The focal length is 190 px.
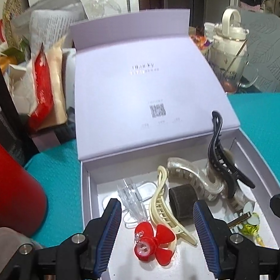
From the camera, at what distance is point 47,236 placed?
208mm

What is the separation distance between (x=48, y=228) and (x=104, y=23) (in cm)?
34.4

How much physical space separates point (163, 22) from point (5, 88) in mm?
295

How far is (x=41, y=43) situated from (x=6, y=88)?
0.654ft

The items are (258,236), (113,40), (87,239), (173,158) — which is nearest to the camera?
(87,239)

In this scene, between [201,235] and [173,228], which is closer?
[201,235]

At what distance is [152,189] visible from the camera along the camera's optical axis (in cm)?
24.2

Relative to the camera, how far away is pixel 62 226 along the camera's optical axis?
218mm

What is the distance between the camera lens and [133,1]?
706 mm

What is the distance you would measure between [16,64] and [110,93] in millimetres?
347

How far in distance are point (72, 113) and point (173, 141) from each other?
0.591 feet

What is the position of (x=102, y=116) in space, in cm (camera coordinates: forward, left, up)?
(24.1, 5.0, 3.1)

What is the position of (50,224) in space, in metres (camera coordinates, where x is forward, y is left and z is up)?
(0.220, 0.130, -0.116)

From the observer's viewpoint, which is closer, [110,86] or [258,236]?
[258,236]

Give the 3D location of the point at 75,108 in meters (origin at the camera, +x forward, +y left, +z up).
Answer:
(0.249, 0.091, 0.045)

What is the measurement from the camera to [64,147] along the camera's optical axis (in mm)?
301

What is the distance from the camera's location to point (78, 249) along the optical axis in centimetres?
6.8

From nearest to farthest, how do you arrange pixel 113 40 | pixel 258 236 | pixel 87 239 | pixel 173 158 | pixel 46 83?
pixel 87 239, pixel 258 236, pixel 173 158, pixel 46 83, pixel 113 40

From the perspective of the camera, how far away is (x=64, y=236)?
0.208 m

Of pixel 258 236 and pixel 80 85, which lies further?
pixel 80 85

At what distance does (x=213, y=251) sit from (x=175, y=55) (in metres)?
0.299

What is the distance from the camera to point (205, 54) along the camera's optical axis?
37.1 cm

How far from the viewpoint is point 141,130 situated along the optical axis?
0.231m
